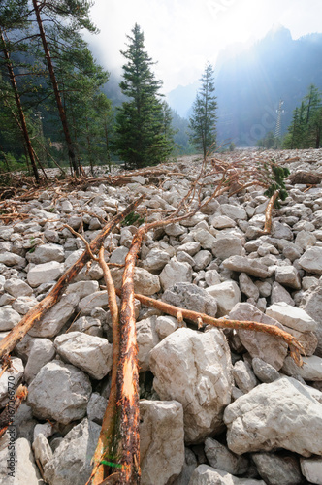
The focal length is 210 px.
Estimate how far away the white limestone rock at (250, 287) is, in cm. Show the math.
Edges: (238, 276), (257, 299)
Actual span: about 28.3 cm
Span in the image = sqrt((257 - 238)^2 + (299 - 276)^2) = 30 px
Distance = focal length * actual span / span in the image = 210 * 28.3 / 30 = 198.1 cm
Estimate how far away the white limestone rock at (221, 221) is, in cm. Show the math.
Edges: (210, 222), (235, 222)
Actual span: about 36.8 cm
Span in the image = 235 - 210 = 25 px
Distance = focal length * actual span / span in the image = 210 * 36.8 / 25 = 309.1 cm
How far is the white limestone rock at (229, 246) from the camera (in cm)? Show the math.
Edges: (211, 248), (242, 247)
Actual span: about 36.8 cm
Span in the image = sqrt((242 - 211)^2 + (248 - 247)^2) = 31 px
Distance = focal length * actual span / span in the image = 210 * 36.8 / 31 = 249.3 cm
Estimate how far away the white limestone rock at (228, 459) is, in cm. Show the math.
Edges: (204, 445), (247, 471)
Actual span: about 25.5 cm
Span in the image = sqrt((247 - 204)^2 + (471 - 445)^2) = 50 px
Distance = focal length * actual span / span in the image = 210 * 25.5 / 50 = 107.1 cm
